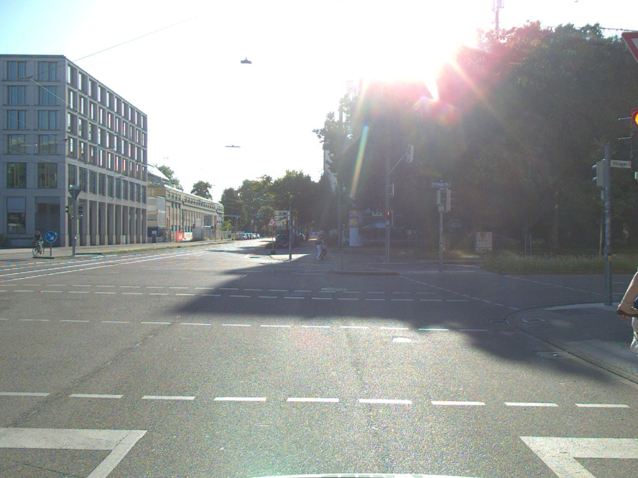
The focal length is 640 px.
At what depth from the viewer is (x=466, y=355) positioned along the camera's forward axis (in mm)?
8810

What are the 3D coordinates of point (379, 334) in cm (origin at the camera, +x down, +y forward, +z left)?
(150, 1054, -99)

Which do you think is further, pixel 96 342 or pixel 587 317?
pixel 587 317

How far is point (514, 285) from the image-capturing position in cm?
2000

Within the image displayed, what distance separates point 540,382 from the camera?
285 inches

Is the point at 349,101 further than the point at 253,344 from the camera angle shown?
Yes

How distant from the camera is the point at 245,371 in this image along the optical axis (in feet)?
25.4

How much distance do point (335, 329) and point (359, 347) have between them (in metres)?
1.88

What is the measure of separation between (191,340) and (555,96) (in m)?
38.0

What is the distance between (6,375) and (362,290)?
1216 centimetres

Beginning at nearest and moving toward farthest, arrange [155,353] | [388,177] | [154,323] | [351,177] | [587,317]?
[155,353]
[154,323]
[587,317]
[388,177]
[351,177]

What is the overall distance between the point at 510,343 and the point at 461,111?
34681mm

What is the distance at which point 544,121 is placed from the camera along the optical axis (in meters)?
42.2

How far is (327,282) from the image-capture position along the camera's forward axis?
2071 centimetres

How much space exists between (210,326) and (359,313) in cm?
342

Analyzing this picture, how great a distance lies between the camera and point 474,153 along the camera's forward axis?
1656 inches

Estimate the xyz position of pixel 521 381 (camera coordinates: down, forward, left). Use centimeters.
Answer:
(152, 717, -227)

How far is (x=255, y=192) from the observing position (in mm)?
79084

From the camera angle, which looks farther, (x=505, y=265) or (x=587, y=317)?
(x=505, y=265)

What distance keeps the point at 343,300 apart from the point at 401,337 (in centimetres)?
554

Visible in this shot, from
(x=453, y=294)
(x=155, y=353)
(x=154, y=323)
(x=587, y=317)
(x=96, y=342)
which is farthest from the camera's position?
(x=453, y=294)

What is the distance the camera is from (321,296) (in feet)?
55.7

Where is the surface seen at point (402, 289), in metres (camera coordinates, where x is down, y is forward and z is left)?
(1.41, 18.95, -2.46)
